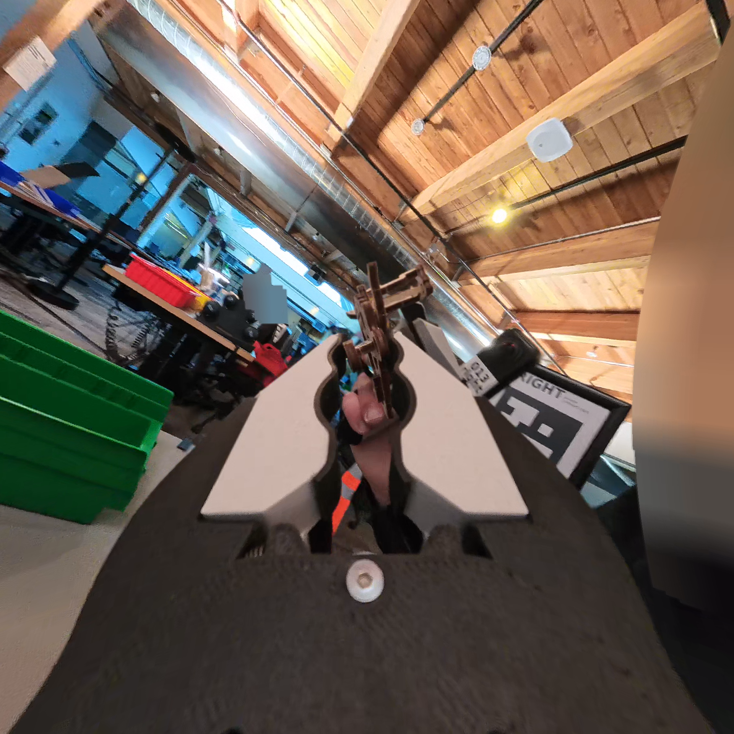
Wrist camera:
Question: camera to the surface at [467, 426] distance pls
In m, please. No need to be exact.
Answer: 0.08 m.

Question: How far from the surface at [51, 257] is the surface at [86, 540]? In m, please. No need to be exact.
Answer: 4.96 m.

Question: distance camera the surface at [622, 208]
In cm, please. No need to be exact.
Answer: 263 cm.

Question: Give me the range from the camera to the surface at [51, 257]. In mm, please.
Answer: 3608 mm.

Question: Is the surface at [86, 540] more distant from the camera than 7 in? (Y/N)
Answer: Y.

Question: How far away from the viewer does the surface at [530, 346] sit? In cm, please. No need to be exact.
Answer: 29 cm.

